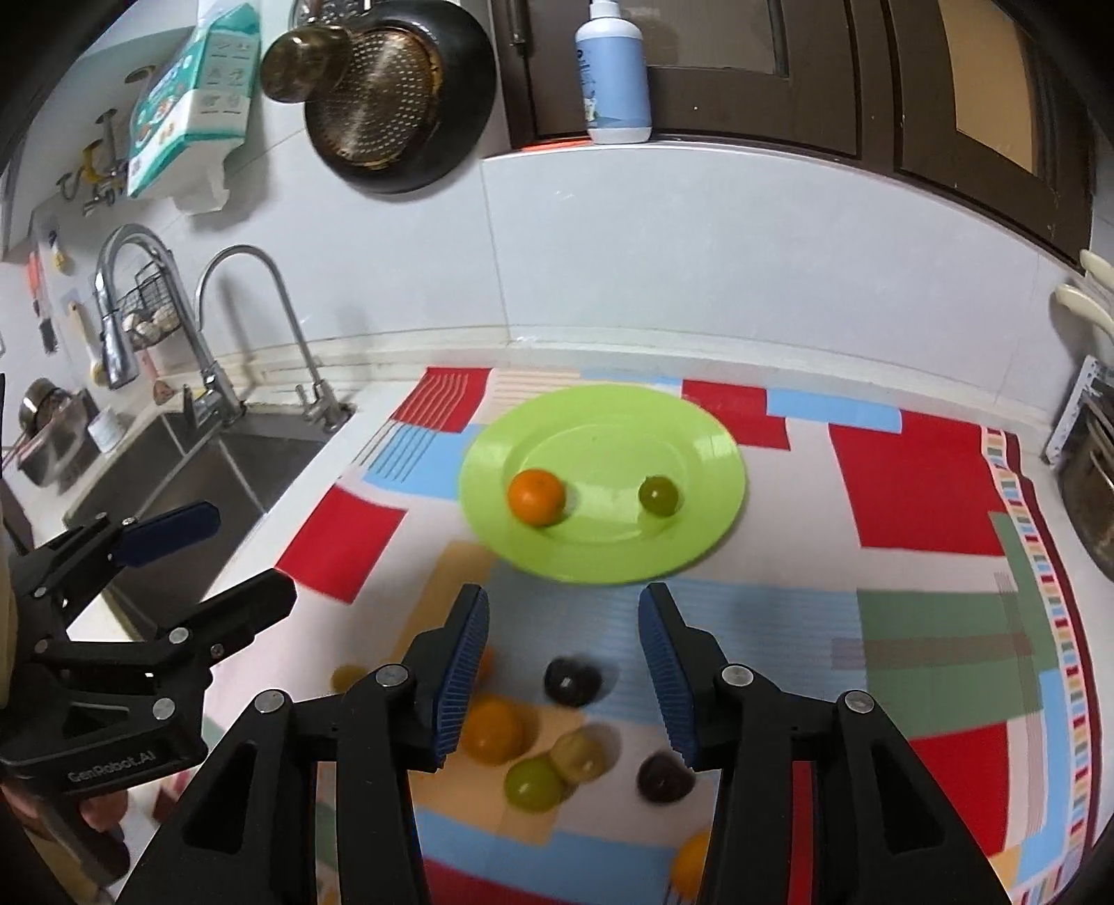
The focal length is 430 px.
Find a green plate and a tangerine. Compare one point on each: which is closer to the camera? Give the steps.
Green plate: at (605, 438), depth ≈ 36.7 cm
Tangerine: at (535, 494), depth ≈ 28.5 cm
Depths: 28.5 < 36.7
Closer: tangerine
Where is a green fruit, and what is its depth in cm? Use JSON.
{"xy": [531, 787], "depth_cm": 16.0}
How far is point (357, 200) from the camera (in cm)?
36.1
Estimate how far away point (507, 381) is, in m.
0.441
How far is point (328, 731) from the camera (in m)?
0.061
